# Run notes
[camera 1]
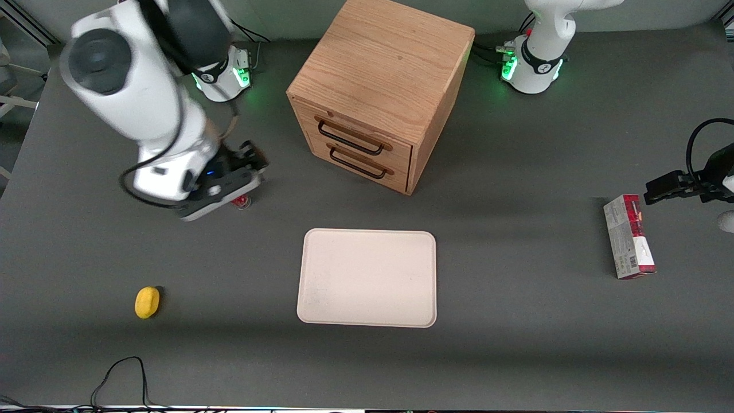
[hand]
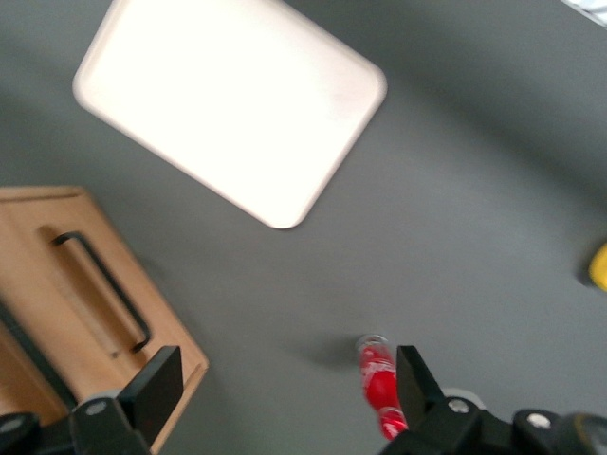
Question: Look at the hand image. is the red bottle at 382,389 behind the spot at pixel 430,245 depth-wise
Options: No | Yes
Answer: No

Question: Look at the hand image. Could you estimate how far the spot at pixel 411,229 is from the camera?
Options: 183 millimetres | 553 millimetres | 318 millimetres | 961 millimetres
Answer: 553 millimetres

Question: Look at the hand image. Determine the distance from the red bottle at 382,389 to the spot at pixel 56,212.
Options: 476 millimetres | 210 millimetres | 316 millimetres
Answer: 476 millimetres

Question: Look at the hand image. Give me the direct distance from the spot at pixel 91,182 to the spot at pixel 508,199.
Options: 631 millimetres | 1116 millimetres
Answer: 631 millimetres

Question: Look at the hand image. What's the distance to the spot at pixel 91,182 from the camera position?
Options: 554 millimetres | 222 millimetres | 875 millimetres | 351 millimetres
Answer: 554 millimetres

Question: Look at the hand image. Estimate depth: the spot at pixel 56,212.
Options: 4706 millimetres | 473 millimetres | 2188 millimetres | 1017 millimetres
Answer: 473 millimetres

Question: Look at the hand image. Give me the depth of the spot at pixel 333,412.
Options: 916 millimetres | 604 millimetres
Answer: 604 millimetres

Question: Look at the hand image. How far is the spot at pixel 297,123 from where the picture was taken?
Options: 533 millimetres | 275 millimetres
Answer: 533 millimetres

